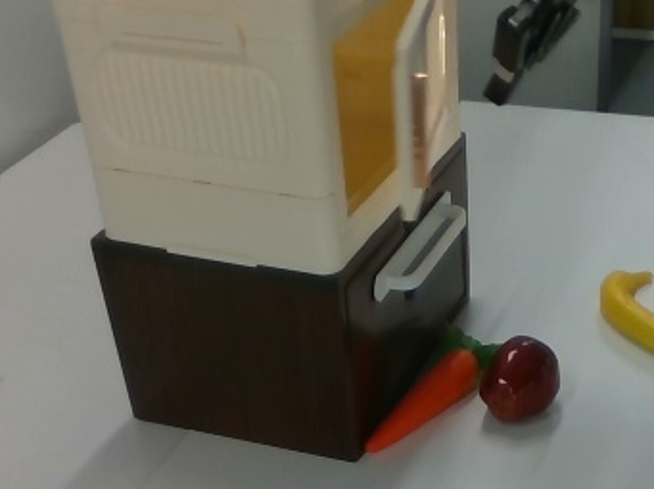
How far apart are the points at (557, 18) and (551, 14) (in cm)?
0.6
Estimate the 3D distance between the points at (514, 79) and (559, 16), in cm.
7.5
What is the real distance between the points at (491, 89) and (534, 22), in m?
0.08
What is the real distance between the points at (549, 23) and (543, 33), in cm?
1.0
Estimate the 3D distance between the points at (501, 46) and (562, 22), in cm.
6.0
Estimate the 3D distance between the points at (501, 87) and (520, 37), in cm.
7.9
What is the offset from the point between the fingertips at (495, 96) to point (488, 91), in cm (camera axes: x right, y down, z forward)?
-0.7, -0.2, -1.3
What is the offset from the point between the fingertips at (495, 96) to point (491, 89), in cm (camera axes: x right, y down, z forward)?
-0.4, -0.2, -1.7
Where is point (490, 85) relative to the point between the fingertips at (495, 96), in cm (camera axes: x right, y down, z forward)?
-0.6, -0.6, -1.8
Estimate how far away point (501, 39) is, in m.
1.01
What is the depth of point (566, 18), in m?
1.03
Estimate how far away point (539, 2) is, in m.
0.99
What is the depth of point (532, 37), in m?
1.03
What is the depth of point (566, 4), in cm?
103.2
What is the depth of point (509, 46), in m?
1.01
